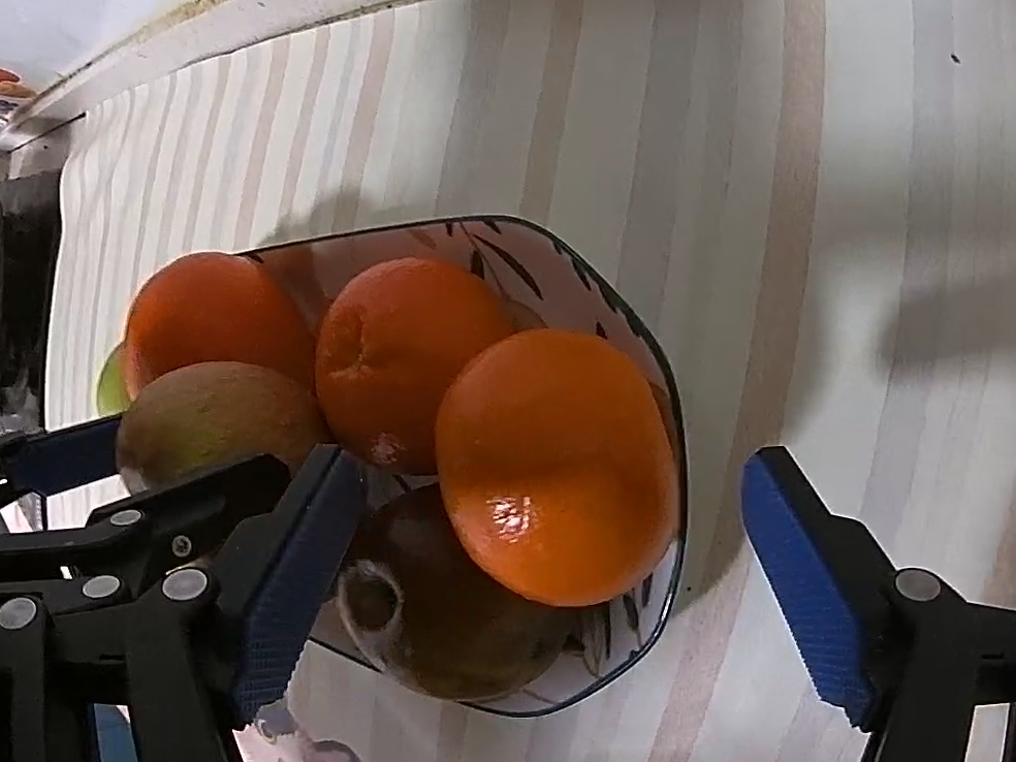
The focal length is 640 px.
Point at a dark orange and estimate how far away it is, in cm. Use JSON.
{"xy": [554, 451], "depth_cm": 11.8}
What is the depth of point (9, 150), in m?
0.714
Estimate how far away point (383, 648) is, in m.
0.147
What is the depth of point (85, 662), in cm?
5.5
